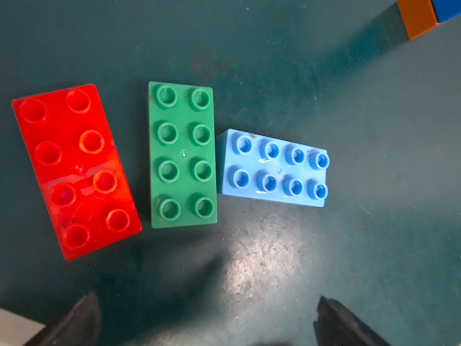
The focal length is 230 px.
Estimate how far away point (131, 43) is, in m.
0.120
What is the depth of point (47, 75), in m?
0.108
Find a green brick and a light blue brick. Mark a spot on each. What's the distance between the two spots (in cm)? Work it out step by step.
Green brick: at (181, 106), depth: about 10.7 cm
Light blue brick: at (267, 168), depth: about 12.0 cm
Difference in the image plane: about 5.1 cm
Depth difference = 12.0 - 10.7 = 1.3 cm
Distance = sqrt(difference in the image plane^2 + depth difference^2) = sqrt(5.1^2 + 1.3^2) = 5.3 cm
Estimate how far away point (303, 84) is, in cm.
15.1
